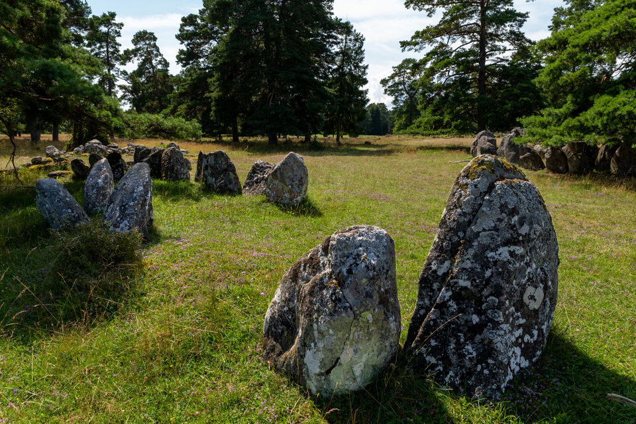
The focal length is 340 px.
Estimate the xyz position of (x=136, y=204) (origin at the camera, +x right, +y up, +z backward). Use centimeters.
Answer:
(-411, 16, -757)

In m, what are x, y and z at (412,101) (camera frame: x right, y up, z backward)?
(20.23, 23.56, -71.81)

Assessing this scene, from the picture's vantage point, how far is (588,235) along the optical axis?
30.4ft

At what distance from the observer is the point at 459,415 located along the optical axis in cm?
329

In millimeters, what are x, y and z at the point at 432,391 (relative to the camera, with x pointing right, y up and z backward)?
(1210, -1890, -3527)

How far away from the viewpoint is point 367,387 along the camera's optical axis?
3521 mm

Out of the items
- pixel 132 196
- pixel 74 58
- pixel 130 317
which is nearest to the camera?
pixel 130 317

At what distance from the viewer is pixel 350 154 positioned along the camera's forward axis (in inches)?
1283

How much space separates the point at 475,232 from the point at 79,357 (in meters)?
4.90

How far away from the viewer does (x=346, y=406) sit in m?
3.35

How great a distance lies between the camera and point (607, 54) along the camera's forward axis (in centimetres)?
1622

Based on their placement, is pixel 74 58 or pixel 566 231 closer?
pixel 566 231

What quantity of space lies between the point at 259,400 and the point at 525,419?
2.64 meters

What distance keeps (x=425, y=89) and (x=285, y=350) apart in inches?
1489

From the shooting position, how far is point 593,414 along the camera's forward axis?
10.8 feet

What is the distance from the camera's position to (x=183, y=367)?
3963mm

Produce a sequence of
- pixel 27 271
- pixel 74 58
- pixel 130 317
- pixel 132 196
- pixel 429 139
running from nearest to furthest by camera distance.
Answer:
pixel 130 317
pixel 27 271
pixel 132 196
pixel 74 58
pixel 429 139

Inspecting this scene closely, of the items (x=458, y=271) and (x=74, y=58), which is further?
(x=74, y=58)

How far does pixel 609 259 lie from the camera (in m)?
7.64

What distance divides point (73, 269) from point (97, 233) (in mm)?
692

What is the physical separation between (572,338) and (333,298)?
3548 millimetres

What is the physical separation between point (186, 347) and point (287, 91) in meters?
35.9
